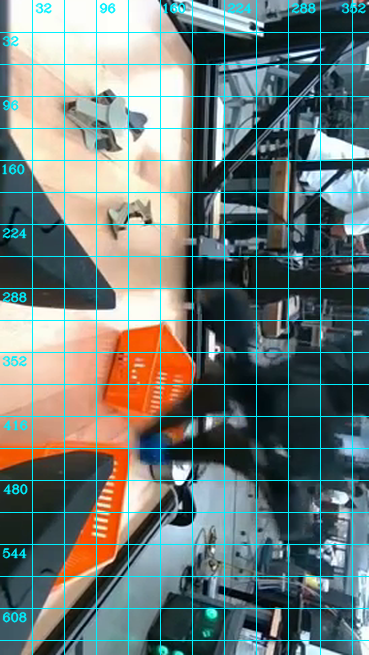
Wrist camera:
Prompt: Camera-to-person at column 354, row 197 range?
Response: 201 centimeters.

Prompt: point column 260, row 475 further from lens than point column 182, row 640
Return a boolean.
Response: False

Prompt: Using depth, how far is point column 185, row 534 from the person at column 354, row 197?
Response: 276 centimeters.

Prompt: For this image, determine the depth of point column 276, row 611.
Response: 317 centimeters.

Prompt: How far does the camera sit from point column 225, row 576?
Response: 381 centimeters.

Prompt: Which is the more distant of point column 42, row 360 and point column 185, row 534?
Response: Point column 185, row 534.

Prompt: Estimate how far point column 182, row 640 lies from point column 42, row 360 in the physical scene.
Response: 313 centimeters.

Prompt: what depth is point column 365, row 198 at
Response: 199 centimeters.

